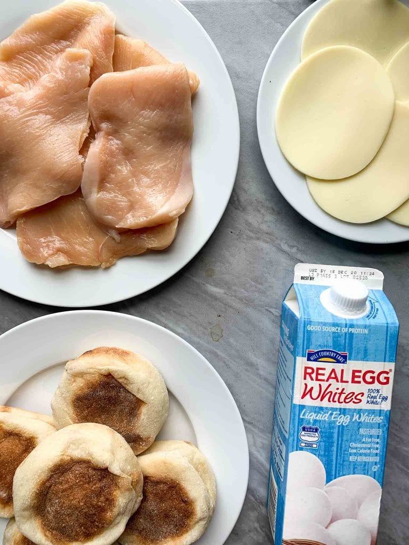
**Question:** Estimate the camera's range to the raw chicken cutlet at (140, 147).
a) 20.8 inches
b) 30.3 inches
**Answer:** a) 20.8 inches

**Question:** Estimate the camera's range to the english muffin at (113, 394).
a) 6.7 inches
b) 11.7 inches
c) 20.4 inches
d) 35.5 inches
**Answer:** c) 20.4 inches

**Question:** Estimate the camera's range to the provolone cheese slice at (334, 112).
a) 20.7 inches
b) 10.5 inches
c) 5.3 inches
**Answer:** a) 20.7 inches

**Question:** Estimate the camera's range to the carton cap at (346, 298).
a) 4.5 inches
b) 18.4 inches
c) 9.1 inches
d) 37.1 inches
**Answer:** b) 18.4 inches

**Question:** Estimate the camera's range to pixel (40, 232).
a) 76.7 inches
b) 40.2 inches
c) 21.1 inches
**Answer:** c) 21.1 inches

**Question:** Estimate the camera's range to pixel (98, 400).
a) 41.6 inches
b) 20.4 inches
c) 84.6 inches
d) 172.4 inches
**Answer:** b) 20.4 inches

